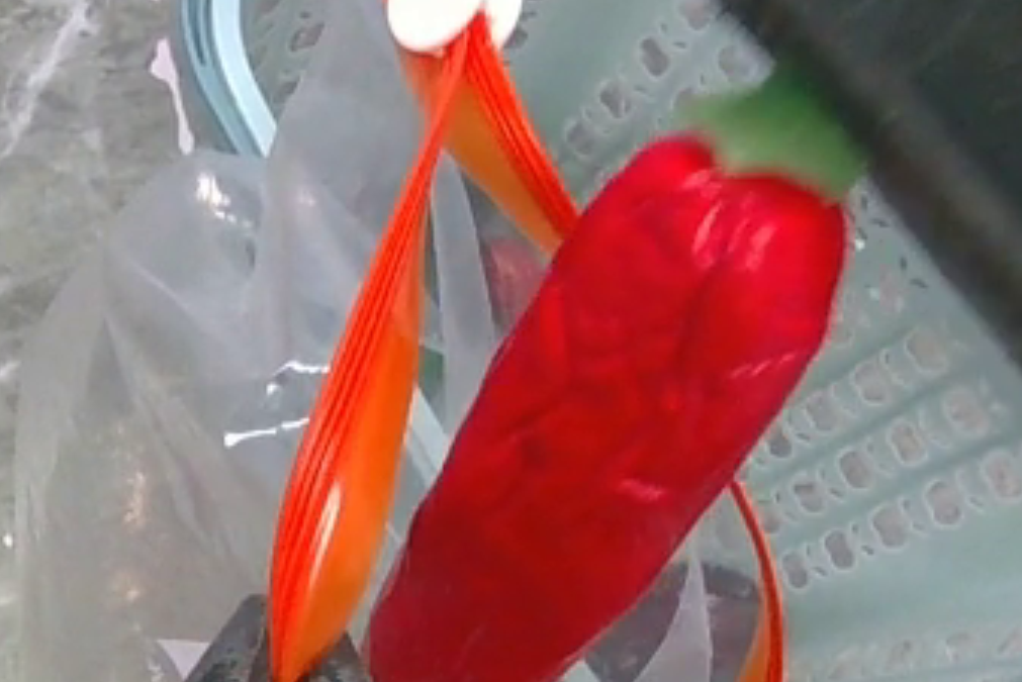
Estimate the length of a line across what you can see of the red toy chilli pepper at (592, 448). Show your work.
Physical size ~ 2.7 cm
Opposite edges: (484, 385), (701, 513)
Size in the image = sqrt((701 - 484)**2 + (513 - 385)**2) = 252 px
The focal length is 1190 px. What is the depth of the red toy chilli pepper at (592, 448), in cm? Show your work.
Distance from the camera = focal length * physical size / size in the image = 1190 * 2.7 / 252 = 12.8 cm
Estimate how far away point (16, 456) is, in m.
0.408
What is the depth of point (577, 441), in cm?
12.6
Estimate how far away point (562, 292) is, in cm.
12.2
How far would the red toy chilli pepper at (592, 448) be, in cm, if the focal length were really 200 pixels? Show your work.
Distance from the camera = focal length * physical size / size in the image = 200 * 2.7 / 252 = 2.1 cm
